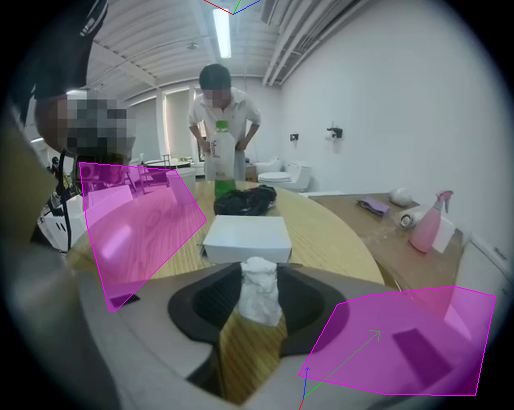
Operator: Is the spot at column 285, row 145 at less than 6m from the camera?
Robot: Yes.
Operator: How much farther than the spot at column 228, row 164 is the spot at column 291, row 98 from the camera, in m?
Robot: 1.67m.
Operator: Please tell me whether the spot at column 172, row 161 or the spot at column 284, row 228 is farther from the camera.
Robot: The spot at column 172, row 161.
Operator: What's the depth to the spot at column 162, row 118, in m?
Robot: 2.39m.
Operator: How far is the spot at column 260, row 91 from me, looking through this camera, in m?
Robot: 2.40m.
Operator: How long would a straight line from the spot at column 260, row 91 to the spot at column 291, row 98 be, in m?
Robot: 1.04m.
